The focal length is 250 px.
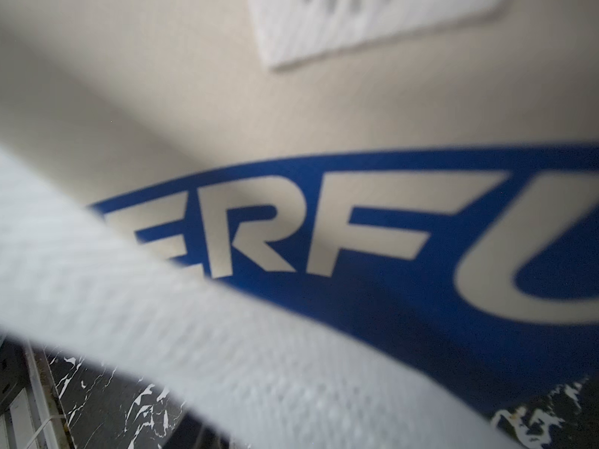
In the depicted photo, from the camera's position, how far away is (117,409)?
0.217 metres

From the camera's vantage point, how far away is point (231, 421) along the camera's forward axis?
5.9cm

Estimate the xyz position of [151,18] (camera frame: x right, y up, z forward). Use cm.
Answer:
(-2.7, 3.5, 4.4)

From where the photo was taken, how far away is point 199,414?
0.060m

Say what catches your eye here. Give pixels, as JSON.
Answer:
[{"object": "blurred white handle strap", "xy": [105, 311]}]

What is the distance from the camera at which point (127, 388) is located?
0.735ft

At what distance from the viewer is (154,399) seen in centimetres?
21.1

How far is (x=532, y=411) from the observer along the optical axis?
0.147 m

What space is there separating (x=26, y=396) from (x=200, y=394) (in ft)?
1.231

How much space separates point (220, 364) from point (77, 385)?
1.014 feet

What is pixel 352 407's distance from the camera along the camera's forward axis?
0.199 ft

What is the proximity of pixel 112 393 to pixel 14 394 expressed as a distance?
0.153 meters

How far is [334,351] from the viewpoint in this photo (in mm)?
66

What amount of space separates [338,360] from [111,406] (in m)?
0.275

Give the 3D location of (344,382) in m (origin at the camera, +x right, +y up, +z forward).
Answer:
(0.011, -0.037, 0.063)
